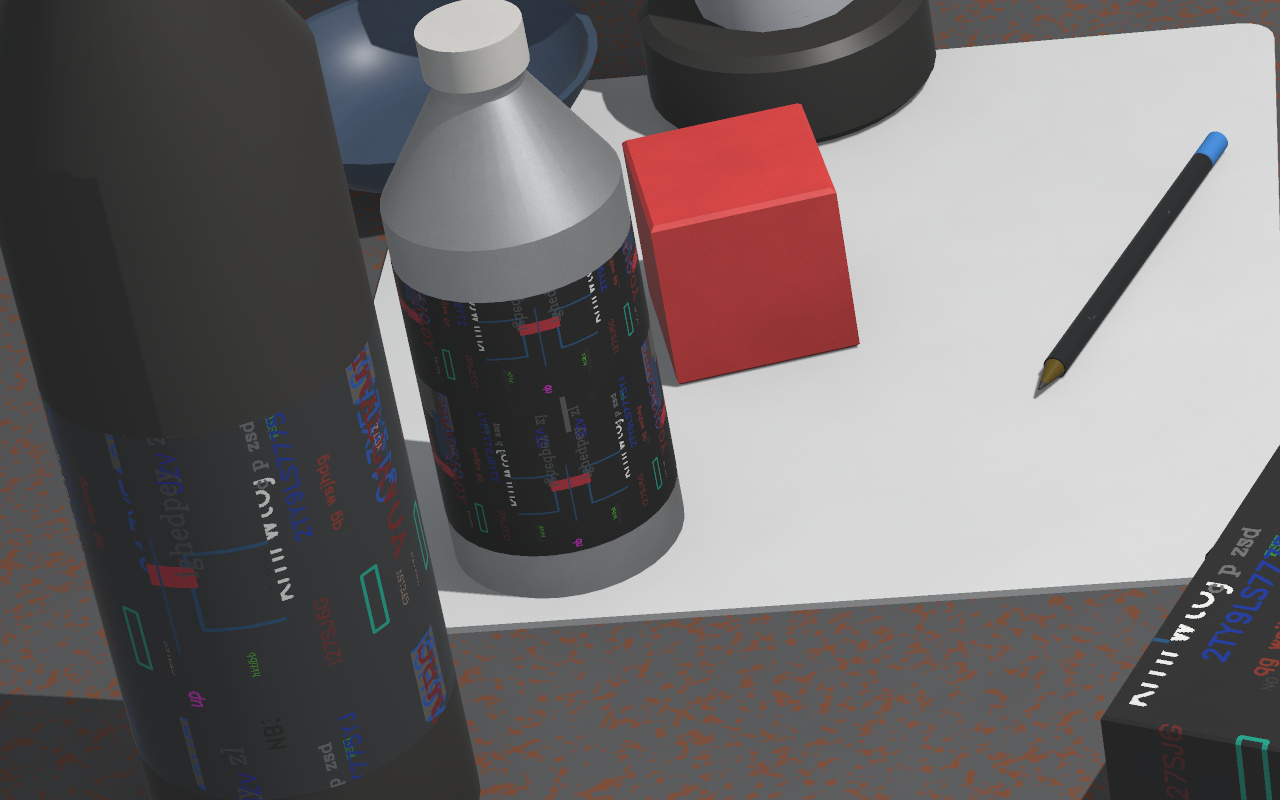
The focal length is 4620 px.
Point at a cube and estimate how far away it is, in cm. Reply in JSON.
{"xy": [741, 243], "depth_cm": 138.6}
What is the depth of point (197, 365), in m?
1.131
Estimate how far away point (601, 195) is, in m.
1.274
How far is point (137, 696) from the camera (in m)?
1.207
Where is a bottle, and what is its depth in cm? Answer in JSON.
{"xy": [527, 321], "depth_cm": 127.5}
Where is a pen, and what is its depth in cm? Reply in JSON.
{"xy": [1132, 258], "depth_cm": 141.8}
